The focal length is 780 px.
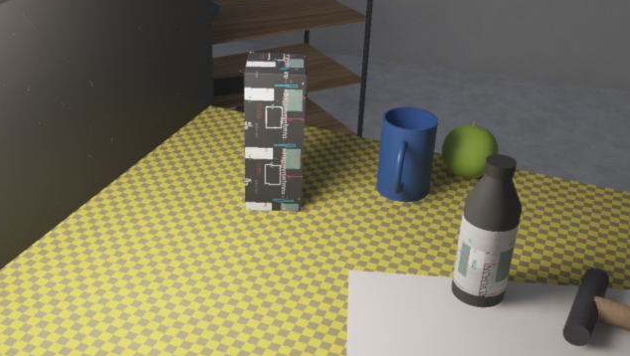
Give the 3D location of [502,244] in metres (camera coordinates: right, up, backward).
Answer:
(0.191, -0.068, -0.805)

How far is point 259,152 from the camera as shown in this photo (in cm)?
95.8

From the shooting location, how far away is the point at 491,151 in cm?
106.0

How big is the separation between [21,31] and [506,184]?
20.76 inches

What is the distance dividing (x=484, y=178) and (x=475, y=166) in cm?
26.6

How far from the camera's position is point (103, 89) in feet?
3.21

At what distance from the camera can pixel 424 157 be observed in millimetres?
1006

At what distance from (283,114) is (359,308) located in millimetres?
252

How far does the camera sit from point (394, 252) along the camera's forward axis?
0.93 metres

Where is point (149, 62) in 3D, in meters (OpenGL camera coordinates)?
(-0.228, 0.160, -1.069)

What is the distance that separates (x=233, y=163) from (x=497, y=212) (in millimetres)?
439

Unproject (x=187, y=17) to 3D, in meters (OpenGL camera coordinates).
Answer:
(-0.187, 0.236, -1.141)

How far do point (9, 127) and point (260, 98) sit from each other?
283 mm

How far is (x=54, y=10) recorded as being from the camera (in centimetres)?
85.8

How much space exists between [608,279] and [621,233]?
14.3cm

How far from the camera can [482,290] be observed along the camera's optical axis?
834 millimetres

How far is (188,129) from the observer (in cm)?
119.4

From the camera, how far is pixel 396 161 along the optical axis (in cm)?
97.0
